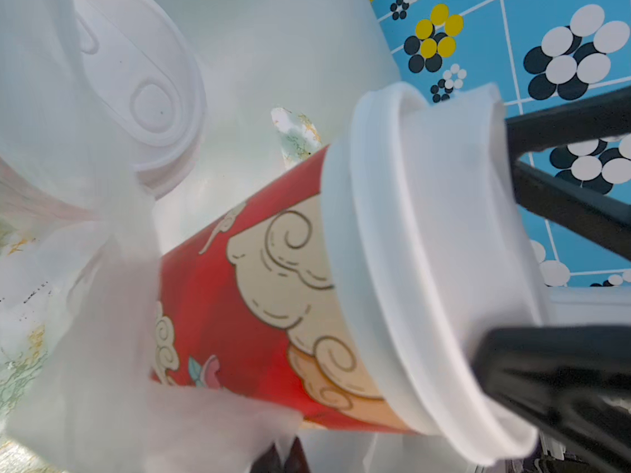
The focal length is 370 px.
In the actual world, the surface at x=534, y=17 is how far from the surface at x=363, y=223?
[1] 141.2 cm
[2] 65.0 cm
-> 2
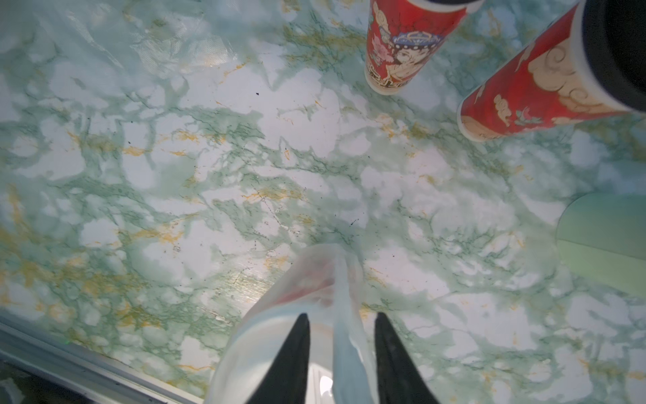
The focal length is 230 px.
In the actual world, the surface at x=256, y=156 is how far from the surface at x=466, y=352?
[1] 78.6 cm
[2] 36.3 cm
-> 2
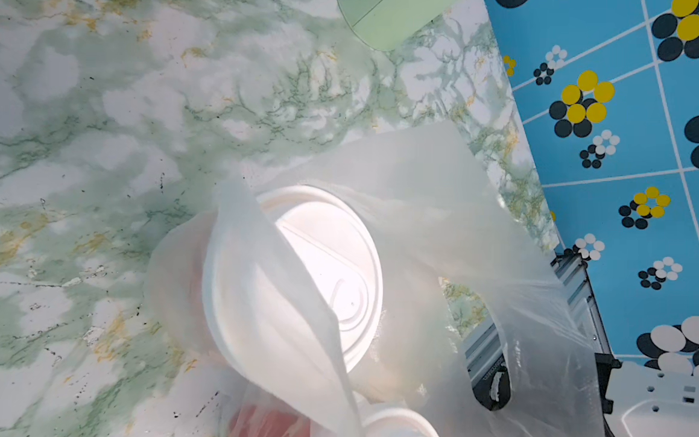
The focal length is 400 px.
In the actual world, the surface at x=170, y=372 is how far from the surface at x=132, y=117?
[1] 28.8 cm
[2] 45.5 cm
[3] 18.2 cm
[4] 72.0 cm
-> 3
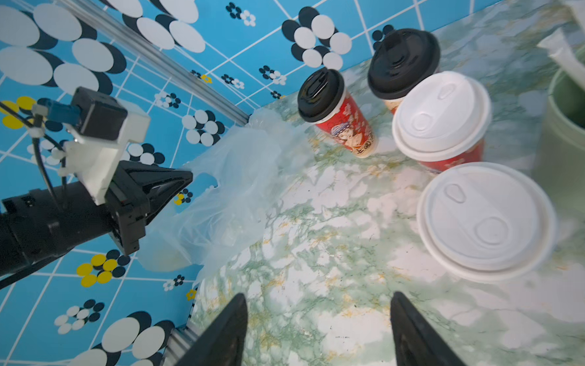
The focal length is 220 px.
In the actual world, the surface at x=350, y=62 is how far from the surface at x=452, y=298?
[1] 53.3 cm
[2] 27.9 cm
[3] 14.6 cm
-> 1
